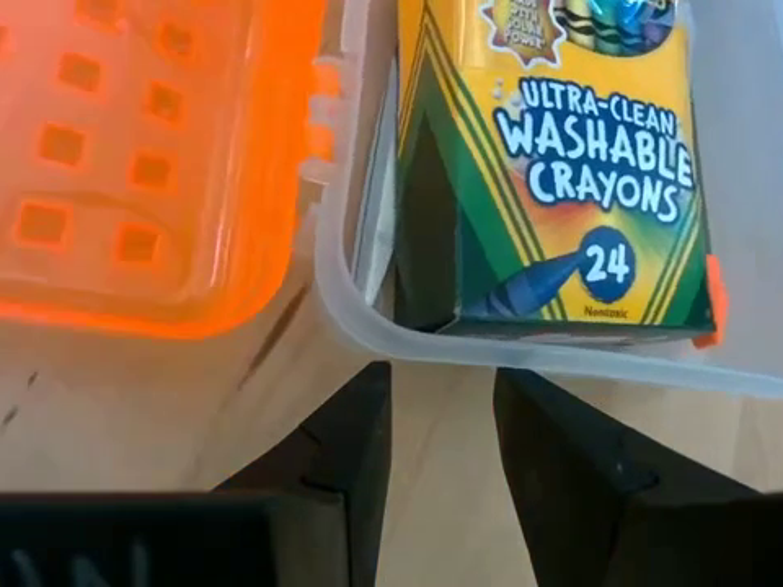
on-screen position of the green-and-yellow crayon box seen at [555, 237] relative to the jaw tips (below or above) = Above
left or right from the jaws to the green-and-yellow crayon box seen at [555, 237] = Right
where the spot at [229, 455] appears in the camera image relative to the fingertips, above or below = Below
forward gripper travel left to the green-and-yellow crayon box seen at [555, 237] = 10mm
